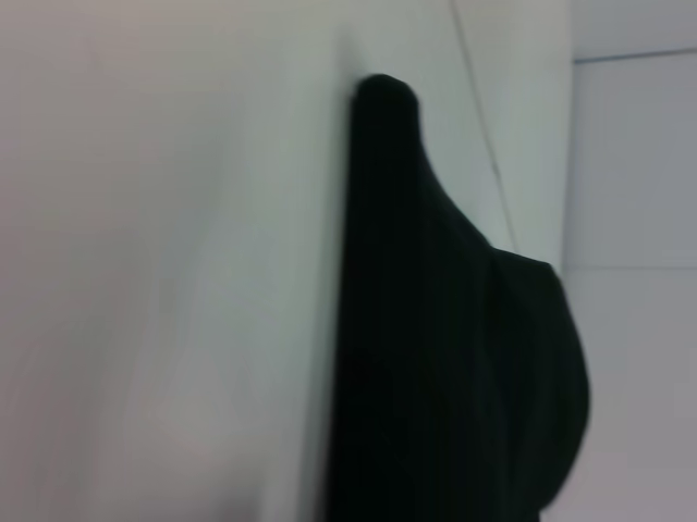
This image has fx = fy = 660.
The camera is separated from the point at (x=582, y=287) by 93 cm.
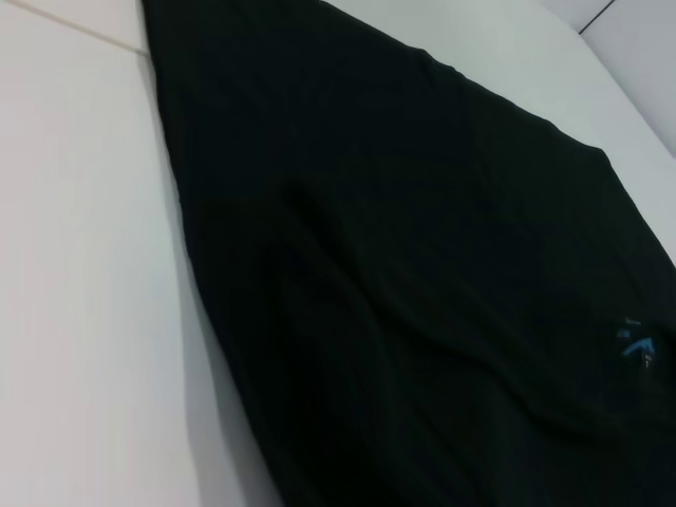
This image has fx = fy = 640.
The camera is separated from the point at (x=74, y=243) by 21 cm.
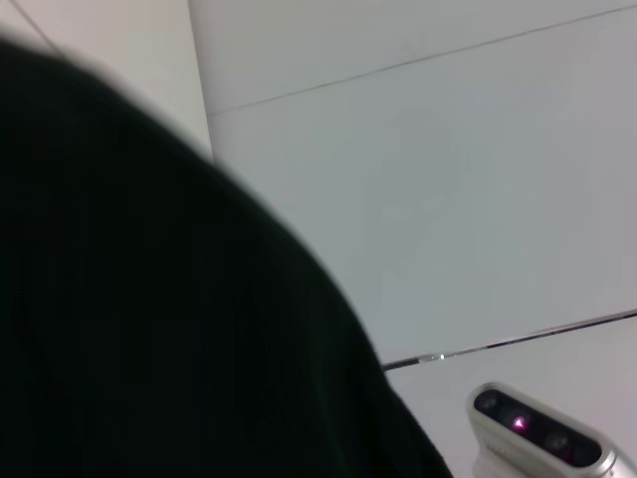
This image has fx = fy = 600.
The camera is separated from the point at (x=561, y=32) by 76 cm.
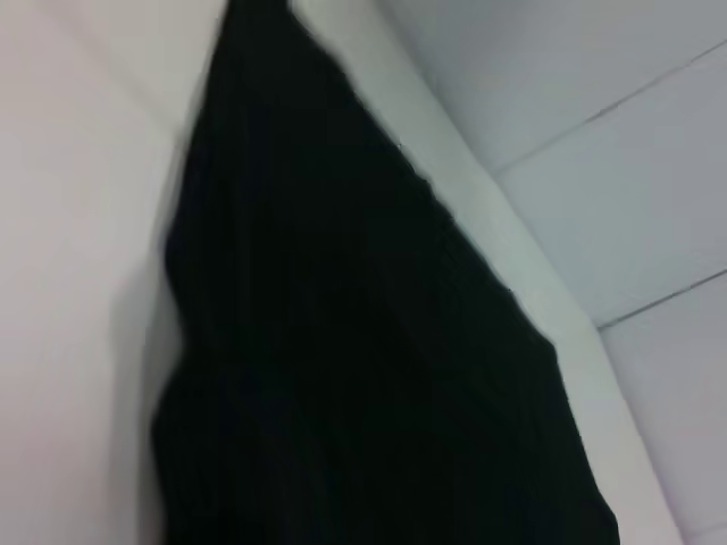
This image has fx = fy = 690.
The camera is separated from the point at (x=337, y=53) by 60 cm.
